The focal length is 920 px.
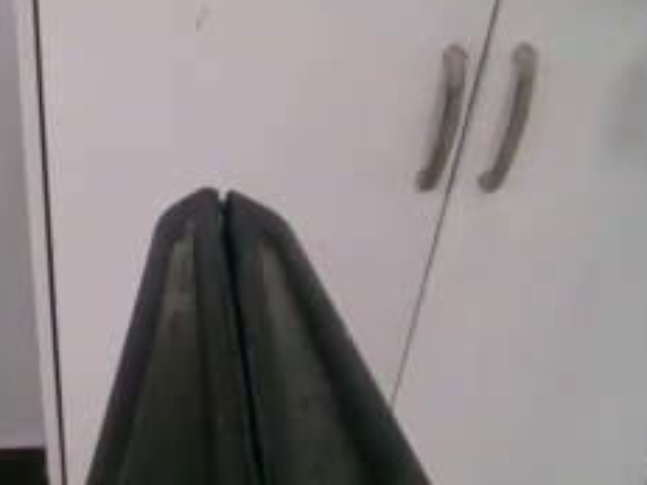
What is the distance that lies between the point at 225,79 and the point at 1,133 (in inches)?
14.92

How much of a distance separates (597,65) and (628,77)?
22mm

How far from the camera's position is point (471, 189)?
607mm

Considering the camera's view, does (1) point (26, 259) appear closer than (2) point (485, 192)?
No

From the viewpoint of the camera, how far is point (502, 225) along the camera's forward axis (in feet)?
2.070

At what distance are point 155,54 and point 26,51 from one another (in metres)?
0.069

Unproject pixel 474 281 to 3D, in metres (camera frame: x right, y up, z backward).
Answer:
(0.097, -0.027, -0.658)

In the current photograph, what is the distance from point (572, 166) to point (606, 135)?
0.086 ft

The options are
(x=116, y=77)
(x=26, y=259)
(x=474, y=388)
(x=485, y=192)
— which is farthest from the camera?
(x=26, y=259)

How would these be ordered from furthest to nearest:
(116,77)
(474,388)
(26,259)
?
(26,259)
(474,388)
(116,77)

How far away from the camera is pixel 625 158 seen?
0.617m

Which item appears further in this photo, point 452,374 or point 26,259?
point 26,259

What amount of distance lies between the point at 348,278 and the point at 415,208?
0.065 m

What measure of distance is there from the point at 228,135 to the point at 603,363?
359 millimetres

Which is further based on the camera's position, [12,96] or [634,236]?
[12,96]

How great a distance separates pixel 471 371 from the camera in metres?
0.715

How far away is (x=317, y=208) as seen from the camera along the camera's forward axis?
0.589m

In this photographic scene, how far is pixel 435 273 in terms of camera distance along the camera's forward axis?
2.114ft

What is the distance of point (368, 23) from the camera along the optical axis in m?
0.518

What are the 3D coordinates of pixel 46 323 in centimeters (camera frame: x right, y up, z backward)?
(-18.4, -5.3, -59.3)

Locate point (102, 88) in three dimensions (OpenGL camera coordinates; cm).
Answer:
(-12.3, 8.5, -50.0)

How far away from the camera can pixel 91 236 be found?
1.836 ft

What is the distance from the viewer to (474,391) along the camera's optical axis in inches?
28.73
